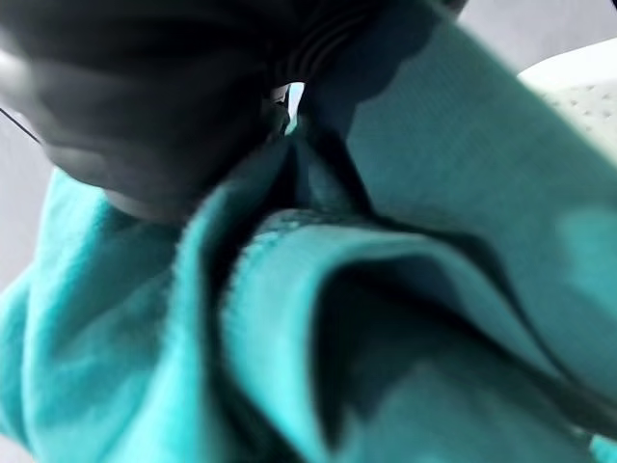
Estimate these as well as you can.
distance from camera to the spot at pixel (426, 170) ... 64mm.
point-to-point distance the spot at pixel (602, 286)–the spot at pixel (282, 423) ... 58mm.
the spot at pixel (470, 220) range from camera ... 62mm.
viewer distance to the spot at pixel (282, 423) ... 63mm.
